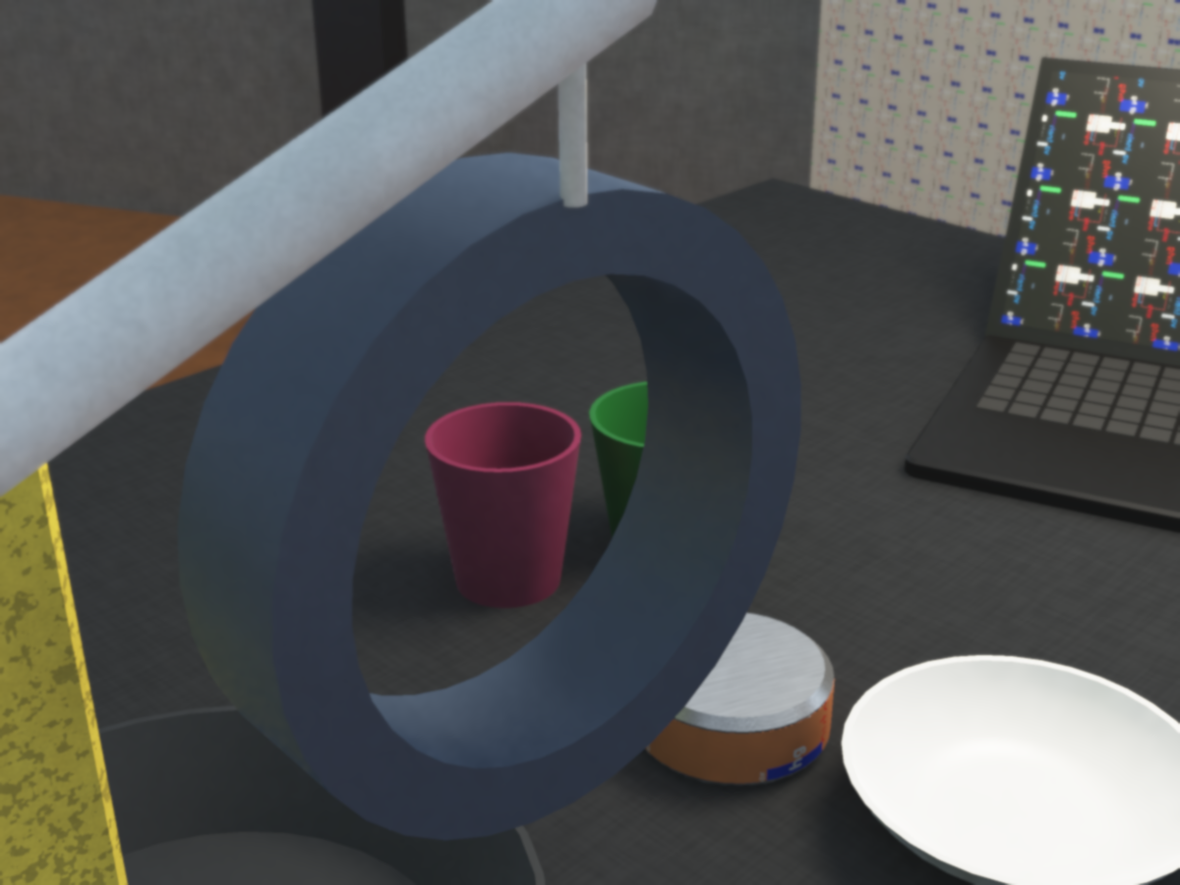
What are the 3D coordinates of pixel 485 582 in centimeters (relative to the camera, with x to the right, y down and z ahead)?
(-5.1, 6.8, 72.9)

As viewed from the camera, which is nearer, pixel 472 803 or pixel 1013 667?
pixel 472 803

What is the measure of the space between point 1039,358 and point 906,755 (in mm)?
433

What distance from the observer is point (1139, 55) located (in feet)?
6.720

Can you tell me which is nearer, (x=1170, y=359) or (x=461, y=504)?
(x=461, y=504)

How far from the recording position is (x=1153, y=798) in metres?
0.589

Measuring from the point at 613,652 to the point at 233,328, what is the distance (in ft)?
11.195

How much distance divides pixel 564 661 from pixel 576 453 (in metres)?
0.469

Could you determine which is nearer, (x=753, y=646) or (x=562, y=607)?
(x=753, y=646)

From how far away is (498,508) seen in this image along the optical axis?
0.702m

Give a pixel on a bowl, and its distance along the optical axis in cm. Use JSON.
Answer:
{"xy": [1020, 772], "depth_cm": 61.6}

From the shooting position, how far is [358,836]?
578 millimetres

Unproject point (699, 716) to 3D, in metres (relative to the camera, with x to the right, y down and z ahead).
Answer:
(0.044, 0.110, 0.603)

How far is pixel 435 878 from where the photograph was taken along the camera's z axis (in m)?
0.555

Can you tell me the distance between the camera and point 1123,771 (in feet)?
1.989

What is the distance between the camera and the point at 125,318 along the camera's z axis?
153mm

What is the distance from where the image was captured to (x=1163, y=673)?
684 millimetres

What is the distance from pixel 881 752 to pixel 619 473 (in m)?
0.203
